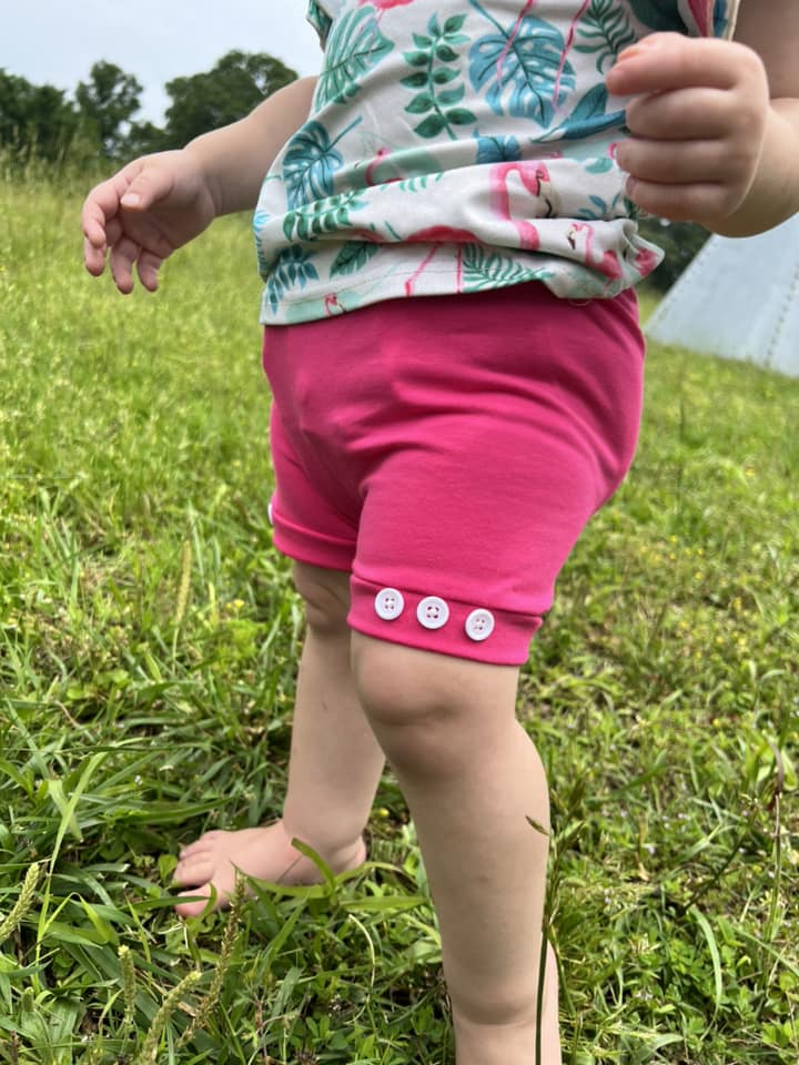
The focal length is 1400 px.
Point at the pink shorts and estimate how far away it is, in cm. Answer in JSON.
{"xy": [451, 455], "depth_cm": 74.5}
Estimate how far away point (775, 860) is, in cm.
104.4
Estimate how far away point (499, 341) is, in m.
0.753
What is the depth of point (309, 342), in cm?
81.1
